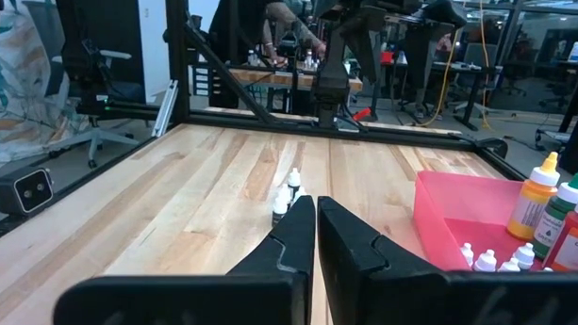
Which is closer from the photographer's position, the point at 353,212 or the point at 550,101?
the point at 353,212

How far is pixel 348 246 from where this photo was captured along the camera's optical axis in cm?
7.1

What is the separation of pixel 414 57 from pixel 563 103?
4748 mm

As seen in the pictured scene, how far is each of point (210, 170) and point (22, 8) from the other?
2798 millimetres

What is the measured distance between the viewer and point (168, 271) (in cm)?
31.3

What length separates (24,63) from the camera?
2.310m

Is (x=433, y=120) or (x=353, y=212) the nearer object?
(x=353, y=212)

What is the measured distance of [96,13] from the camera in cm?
262.5

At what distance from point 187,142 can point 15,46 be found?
2.533 metres

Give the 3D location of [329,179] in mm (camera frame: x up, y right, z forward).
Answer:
(-30, 71, 540)

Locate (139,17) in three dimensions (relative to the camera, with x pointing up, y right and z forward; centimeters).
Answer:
(125.6, -129.6, 264.6)

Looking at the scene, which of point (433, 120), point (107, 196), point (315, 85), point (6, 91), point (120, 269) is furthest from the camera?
point (433, 120)

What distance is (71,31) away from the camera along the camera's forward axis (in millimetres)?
828

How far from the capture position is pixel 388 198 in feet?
1.602

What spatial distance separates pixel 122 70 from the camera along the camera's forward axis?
277.7 cm

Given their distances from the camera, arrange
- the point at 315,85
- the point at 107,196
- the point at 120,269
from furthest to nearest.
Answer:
the point at 315,85 → the point at 107,196 → the point at 120,269

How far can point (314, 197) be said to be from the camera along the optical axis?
47.4 cm

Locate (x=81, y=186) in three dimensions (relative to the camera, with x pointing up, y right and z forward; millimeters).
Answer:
(-35, -308, 456)

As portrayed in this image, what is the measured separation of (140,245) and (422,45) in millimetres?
400

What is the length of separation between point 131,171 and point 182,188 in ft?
0.363

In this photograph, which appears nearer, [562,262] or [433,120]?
[562,262]

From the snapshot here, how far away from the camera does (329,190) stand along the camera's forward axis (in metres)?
0.498

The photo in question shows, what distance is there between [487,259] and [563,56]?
15.456ft
